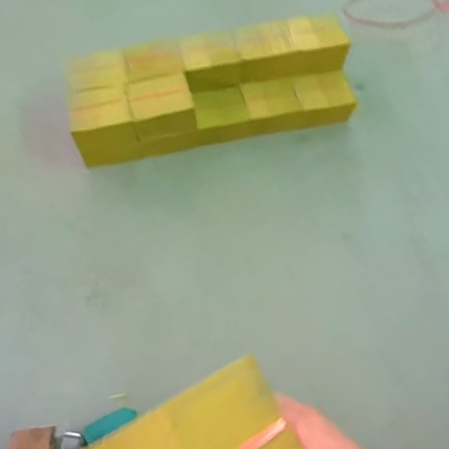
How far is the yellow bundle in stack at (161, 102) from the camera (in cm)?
139.4
